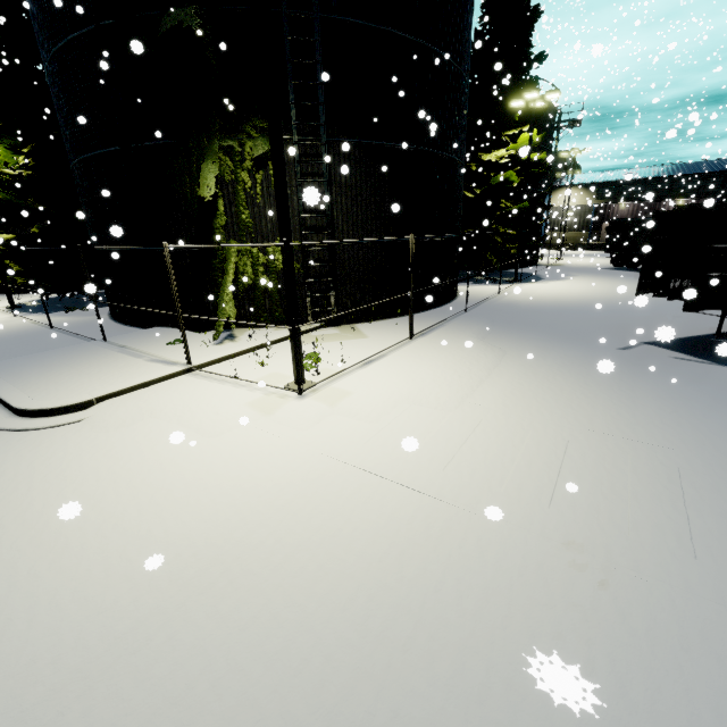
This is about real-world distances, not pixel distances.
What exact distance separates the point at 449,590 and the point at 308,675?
1.46 m

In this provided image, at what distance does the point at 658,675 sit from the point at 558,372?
686cm

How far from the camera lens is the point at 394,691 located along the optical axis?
2.79 metres

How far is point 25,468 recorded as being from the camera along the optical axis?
574 cm

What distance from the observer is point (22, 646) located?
318 cm

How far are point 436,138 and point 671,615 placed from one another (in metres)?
15.1

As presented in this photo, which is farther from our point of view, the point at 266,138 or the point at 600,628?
the point at 266,138

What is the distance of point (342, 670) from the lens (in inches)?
115

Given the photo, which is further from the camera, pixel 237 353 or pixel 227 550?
pixel 237 353

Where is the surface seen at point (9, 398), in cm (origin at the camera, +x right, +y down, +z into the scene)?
(-746, 73, 767)

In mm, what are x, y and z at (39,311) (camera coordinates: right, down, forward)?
(-16380, -2610, 18359)

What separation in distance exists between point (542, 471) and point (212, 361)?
8.19 metres

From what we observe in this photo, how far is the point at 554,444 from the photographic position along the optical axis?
232 inches

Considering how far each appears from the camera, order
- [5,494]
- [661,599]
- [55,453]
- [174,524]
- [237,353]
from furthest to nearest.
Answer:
[237,353]
[55,453]
[5,494]
[174,524]
[661,599]

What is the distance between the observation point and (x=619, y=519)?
4.36m

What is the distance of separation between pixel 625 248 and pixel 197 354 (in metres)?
31.3

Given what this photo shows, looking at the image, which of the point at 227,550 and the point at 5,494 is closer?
the point at 227,550

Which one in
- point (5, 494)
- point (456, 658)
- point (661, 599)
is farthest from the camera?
point (5, 494)

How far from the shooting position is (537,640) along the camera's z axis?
310 cm

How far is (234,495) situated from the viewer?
4961 mm

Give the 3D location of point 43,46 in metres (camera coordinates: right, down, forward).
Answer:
(-10.98, -10.90, 12.48)

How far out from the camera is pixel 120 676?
116 inches

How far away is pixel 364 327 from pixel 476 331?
12.8 feet
